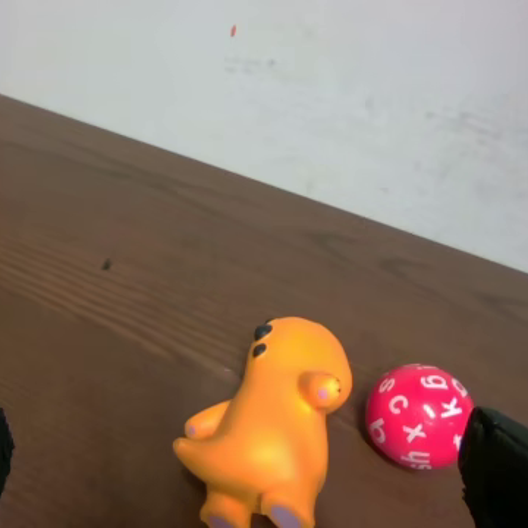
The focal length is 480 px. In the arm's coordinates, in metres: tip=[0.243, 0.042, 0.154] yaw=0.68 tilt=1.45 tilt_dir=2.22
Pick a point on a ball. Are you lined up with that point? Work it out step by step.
Ball: at (421, 405)
Where the gripper would land, going straight down: below the picture
Offset right in the picture ≈ 0.146 m
Offset up in the picture ≈ 0.129 m
Picture right, in the arm's axes = (cos(yaw), sin(yaw)) = (cos(0.68), sin(0.68)) = (0.778, 0.629)
Picture up, in the arm's axes = (-sin(yaw), cos(yaw)) = (-0.629, 0.778)
Move = offset right × picture right + offset up × picture up = 0.146 × (0.778, 0.629) + 0.129 × (-0.629, 0.778) = (0.032, 0.192) m
New position = tip + move = (0.243, 0.042) + (0.032, 0.192) = (0.275, 0.234) m
Distance to move = √(0.032² + 0.192²) = 0.195 m
Lined up (within 0.02 m)? 0.195 ≥ 0.02, so no
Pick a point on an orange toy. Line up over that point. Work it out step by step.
Orange toy: at (251, 448)
Where the gripper would land, going straight down: below the picture
Offset right in the picture ≈ 0.037 m
Offset up in the picture ≈ 0.078 m
Picture right, in the arm's axes = (cos(yaw), sin(yaw)) = (cos(0.68), sin(0.68)) = (0.778, 0.629)
Picture up, in the arm's axes = (-sin(yaw), cos(yaw)) = (-0.629, 0.778)
Move = offset right × picture right + offset up × picture up = 0.037 × (0.778, 0.629) + 0.078 × (-0.629, 0.778) = (-0.020, 0.084) m
New position = tip + move = (0.243, 0.042) + (-0.020, 0.084) = (0.223, 0.126) m
Distance to move = √((-0.020)² + 0.084²) = 0.086 m
Lined up before the move (within 0.02 m)? 0.086 ≥ 0.02, so no
